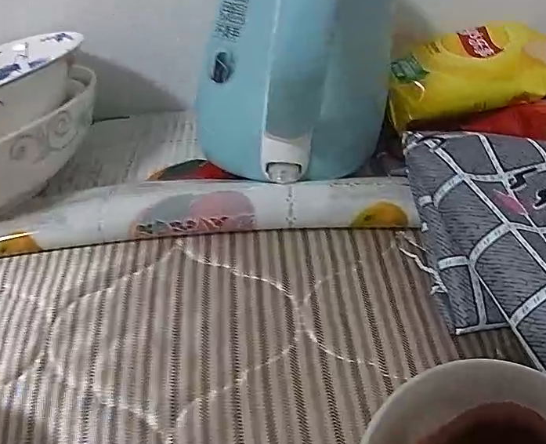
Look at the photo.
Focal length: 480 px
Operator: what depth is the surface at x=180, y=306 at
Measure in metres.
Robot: It's about 0.274 metres away.
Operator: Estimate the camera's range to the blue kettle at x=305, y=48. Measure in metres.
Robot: It's roughly 0.238 metres from the lens.
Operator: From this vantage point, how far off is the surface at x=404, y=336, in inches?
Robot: Its depth is about 10.2 inches.
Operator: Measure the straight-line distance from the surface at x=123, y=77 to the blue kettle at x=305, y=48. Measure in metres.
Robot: The distance is about 0.268 metres.
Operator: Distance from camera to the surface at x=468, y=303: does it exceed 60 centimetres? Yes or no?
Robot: No.
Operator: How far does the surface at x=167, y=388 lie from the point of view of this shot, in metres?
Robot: It's about 0.232 metres away.
